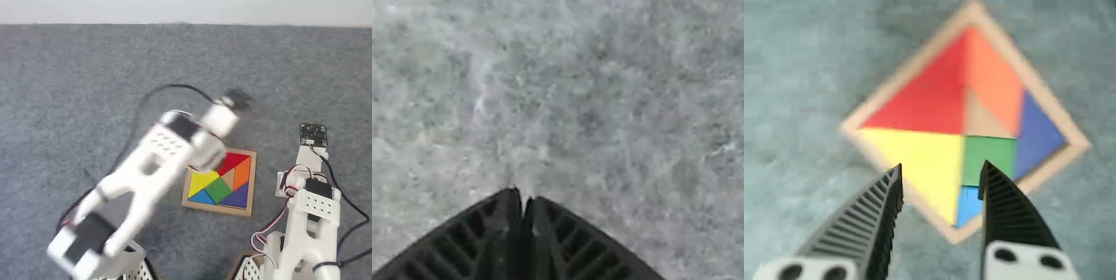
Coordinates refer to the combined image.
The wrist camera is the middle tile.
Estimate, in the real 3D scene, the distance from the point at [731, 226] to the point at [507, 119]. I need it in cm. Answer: ~5.4 cm
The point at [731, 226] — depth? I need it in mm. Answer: I'd say 144 mm.
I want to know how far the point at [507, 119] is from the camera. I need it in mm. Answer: Maybe 139 mm.
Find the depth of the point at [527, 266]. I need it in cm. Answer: I'd say 12.3 cm.
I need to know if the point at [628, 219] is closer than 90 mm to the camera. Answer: No
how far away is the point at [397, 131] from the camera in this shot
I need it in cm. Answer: About 13.9 cm from the camera.
